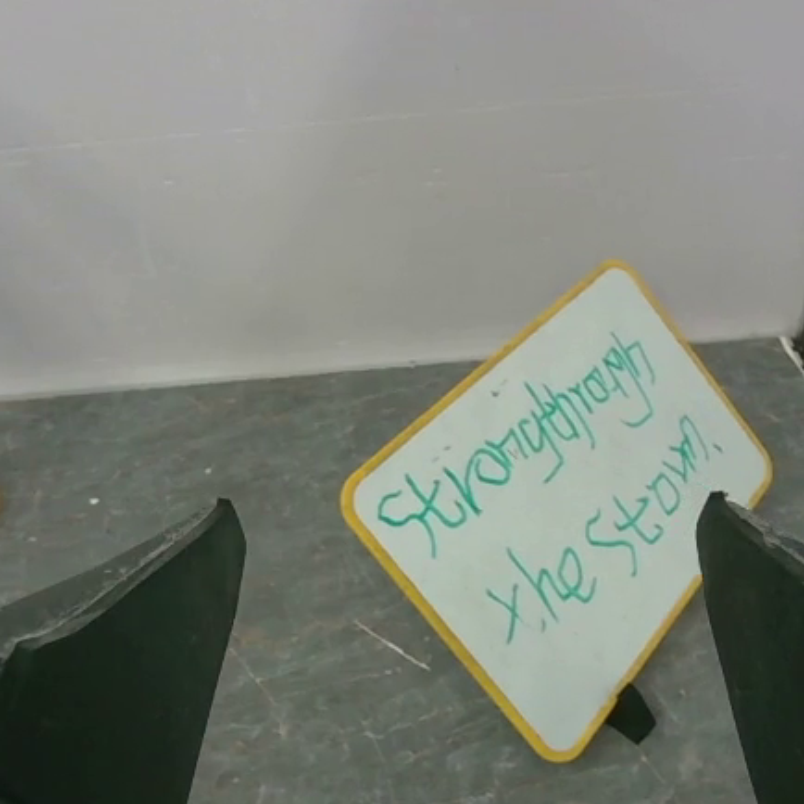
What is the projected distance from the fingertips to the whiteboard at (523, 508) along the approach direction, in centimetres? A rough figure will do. approximately 19 cm
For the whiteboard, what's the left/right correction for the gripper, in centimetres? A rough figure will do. right 3 cm
